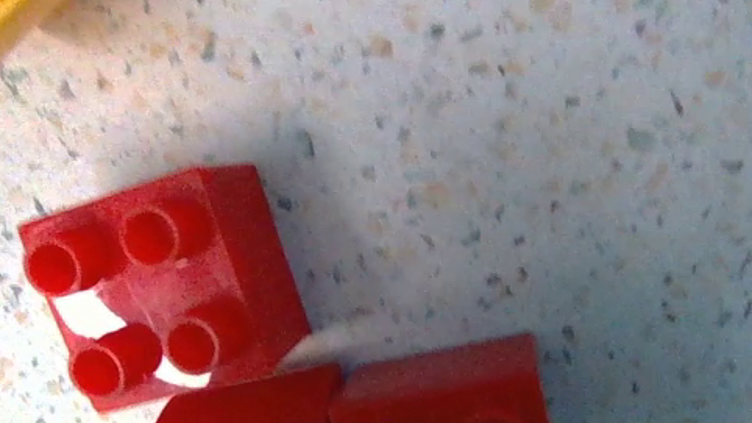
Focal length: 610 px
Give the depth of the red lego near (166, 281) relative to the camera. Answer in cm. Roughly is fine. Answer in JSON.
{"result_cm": 9}

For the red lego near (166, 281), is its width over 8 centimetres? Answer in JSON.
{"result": false}

